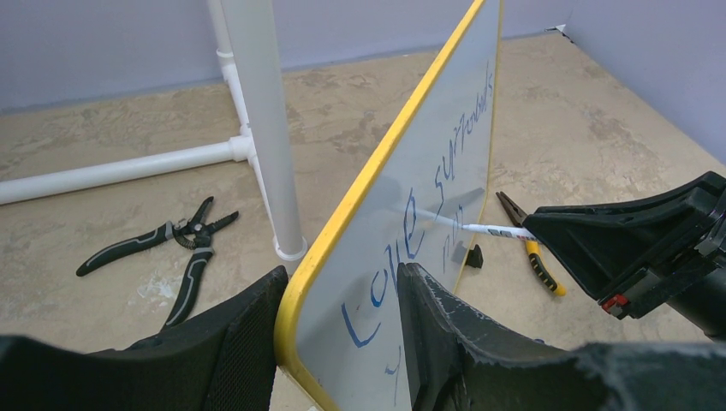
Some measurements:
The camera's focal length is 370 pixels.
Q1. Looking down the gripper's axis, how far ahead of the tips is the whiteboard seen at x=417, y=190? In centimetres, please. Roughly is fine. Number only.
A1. 7

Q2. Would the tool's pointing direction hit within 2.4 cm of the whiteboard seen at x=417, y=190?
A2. No.

